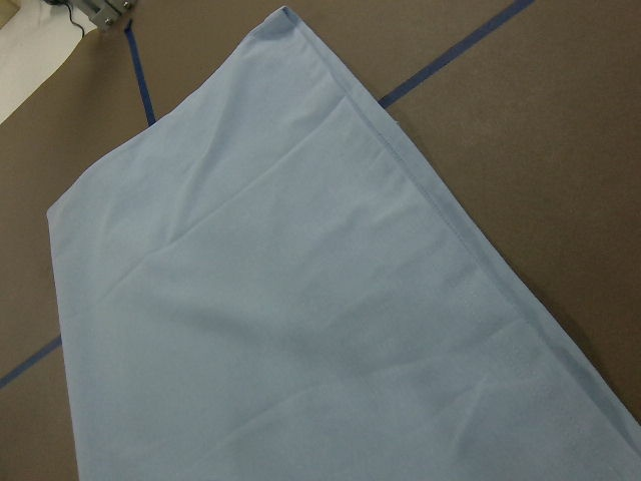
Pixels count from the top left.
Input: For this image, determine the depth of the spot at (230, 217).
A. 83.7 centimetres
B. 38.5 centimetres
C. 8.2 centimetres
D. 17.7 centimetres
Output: B
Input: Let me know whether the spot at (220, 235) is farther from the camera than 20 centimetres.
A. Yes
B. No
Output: A
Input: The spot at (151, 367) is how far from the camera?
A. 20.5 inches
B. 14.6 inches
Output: B
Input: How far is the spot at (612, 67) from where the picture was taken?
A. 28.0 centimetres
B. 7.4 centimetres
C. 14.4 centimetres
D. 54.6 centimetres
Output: A
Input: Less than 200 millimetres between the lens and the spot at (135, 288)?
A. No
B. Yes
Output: A
